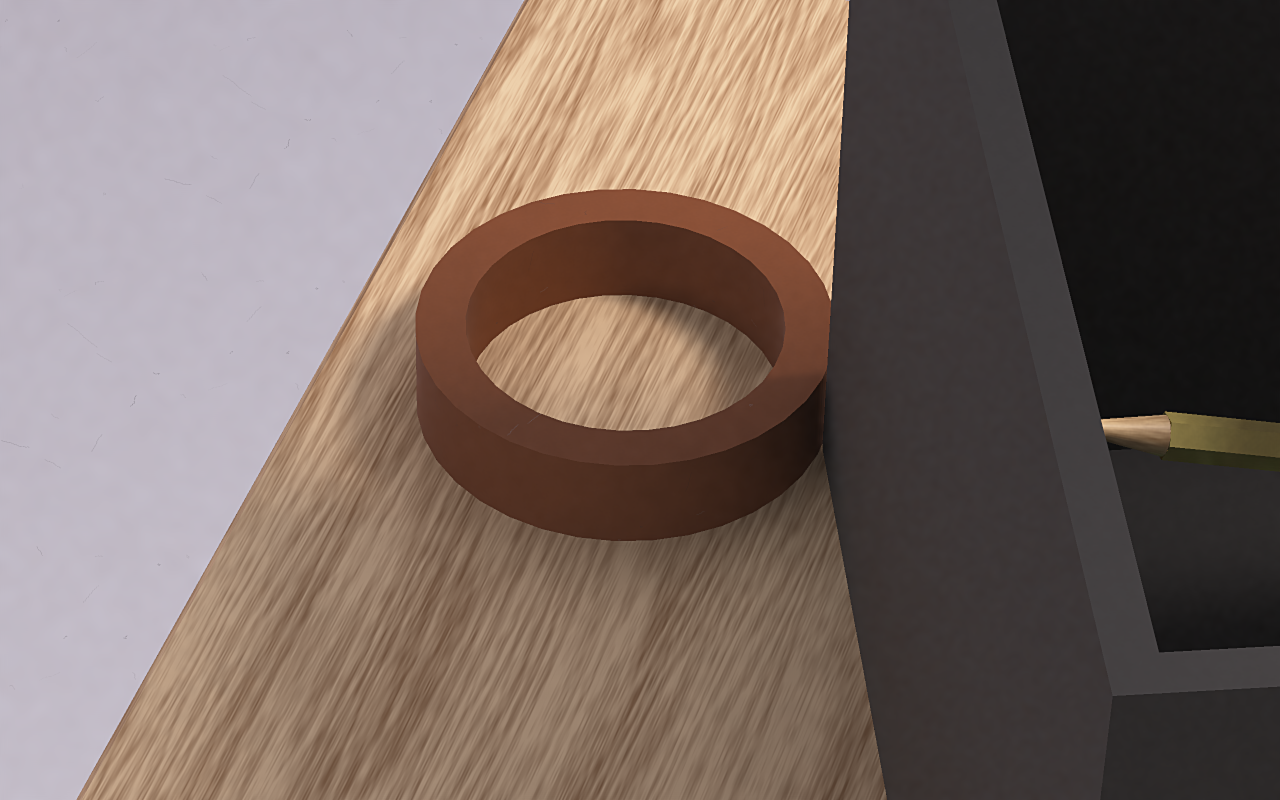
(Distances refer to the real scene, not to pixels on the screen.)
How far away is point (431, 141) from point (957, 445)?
1603 mm

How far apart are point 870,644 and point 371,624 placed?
115mm

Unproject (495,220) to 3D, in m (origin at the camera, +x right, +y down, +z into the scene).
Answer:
(-0.035, -0.044, 1.178)

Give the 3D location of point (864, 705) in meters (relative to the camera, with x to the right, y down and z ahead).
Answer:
(0.051, 0.069, 1.091)

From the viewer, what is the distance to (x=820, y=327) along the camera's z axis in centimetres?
115.1

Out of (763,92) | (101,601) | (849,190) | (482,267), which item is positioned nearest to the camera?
(849,190)

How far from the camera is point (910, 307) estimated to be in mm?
995

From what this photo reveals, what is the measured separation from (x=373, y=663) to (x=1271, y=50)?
24.4 cm

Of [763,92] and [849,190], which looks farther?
[763,92]

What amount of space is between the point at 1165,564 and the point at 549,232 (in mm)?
172

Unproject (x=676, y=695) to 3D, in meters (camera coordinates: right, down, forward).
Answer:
(0.008, 0.067, 1.093)

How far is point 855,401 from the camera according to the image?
109.0cm

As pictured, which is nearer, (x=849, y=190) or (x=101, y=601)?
(x=849, y=190)

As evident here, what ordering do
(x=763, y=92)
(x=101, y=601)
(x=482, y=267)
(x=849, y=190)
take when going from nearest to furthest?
(x=849, y=190), (x=482, y=267), (x=763, y=92), (x=101, y=601)

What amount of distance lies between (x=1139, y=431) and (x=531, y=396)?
17.5cm

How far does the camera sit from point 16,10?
2604 millimetres

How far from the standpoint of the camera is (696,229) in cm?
117.7

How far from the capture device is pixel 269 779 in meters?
1.071

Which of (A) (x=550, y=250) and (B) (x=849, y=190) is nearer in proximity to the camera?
(B) (x=849, y=190)

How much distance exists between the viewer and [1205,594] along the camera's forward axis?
111.6cm

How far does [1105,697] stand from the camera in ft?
2.602

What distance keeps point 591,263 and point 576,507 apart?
0.086 m

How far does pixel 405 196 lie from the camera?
2.494 metres
